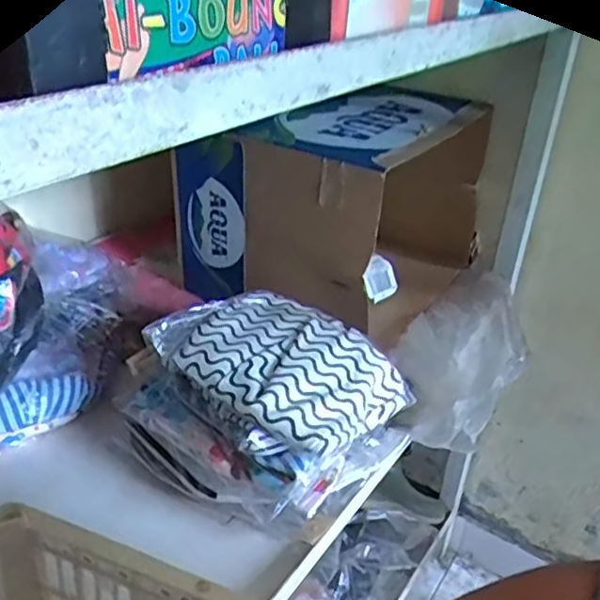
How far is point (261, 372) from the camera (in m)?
0.66
